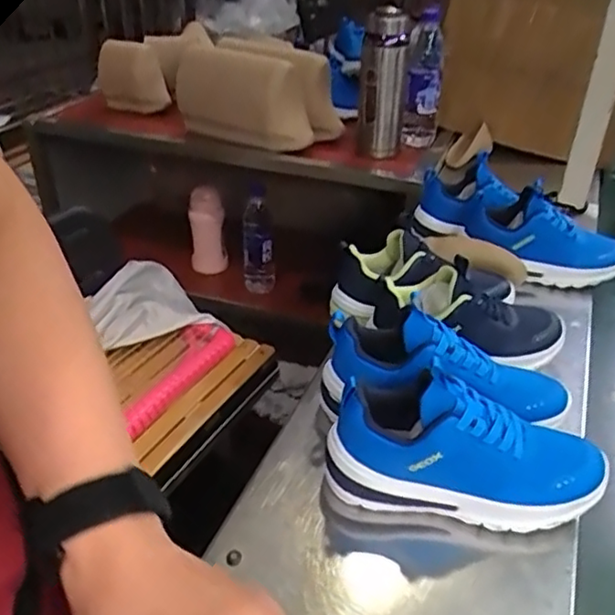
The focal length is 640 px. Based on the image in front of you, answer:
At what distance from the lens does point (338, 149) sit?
3.730 ft

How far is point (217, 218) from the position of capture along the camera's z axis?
1278 millimetres

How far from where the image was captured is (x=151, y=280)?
1.156 metres

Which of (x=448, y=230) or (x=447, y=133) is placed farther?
(x=447, y=133)

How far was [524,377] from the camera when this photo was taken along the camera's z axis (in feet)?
1.967

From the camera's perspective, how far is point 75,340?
0.324 m

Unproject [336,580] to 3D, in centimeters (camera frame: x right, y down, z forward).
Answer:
(2.2, 20.4, 47.8)

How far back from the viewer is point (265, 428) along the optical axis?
1.434 meters

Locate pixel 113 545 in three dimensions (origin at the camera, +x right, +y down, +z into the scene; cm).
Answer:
(-8.3, 10.2, 27.4)

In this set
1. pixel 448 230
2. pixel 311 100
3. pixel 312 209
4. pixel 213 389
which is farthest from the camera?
pixel 312 209

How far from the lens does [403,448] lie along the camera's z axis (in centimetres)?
49.1

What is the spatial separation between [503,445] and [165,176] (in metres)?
1.202

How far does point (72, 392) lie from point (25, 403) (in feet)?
0.070

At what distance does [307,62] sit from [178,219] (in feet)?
1.660

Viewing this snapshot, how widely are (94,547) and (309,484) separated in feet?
0.990

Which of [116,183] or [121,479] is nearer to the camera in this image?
[121,479]

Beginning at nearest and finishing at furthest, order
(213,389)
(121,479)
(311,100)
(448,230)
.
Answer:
(121,479)
(448,230)
(213,389)
(311,100)

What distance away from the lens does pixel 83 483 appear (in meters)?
0.293

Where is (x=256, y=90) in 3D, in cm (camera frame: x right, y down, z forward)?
(-8.9, -37.7, 111.3)

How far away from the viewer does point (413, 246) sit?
68.6 cm

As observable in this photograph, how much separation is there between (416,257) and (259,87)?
573 millimetres

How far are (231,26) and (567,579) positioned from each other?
92.74 inches

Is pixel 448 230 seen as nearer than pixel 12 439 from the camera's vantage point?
No
